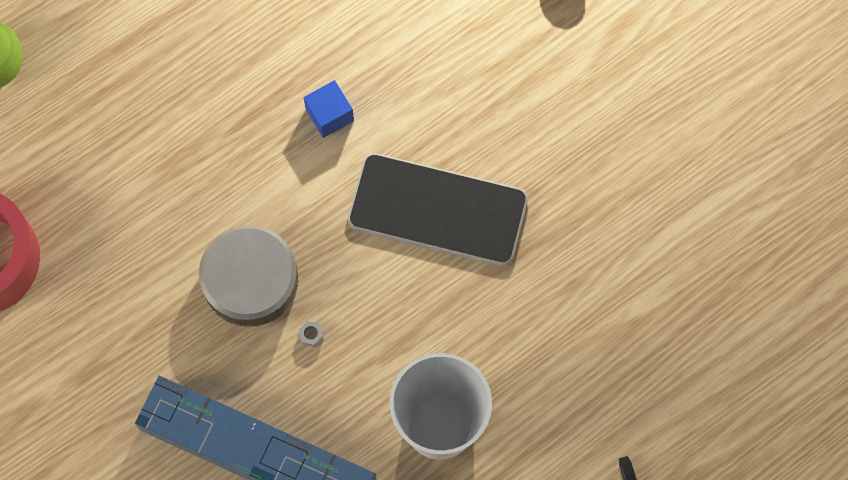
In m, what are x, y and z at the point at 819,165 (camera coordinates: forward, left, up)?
(1.746, -0.356, 0.067)

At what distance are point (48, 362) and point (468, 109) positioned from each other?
43.7 centimetres

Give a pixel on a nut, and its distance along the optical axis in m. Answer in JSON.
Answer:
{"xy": [305, 329], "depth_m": 1.697}

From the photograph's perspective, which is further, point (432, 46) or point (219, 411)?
point (432, 46)

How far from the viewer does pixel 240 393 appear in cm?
168.9

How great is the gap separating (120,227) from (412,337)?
10.99 inches

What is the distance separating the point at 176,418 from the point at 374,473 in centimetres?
17.5

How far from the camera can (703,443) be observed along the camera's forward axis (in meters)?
1.677

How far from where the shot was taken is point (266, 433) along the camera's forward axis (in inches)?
64.63

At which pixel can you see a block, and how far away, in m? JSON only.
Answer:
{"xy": [328, 109], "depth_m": 1.726}

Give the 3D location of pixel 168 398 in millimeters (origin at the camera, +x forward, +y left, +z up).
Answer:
(1650, 217, -135)

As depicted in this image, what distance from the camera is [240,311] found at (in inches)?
65.85

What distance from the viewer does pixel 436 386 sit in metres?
1.662

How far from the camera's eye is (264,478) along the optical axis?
1631mm

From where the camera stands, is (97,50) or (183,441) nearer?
(183,441)

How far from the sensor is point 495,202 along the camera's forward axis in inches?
68.02

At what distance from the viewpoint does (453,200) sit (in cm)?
172.8

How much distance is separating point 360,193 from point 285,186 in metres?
0.069
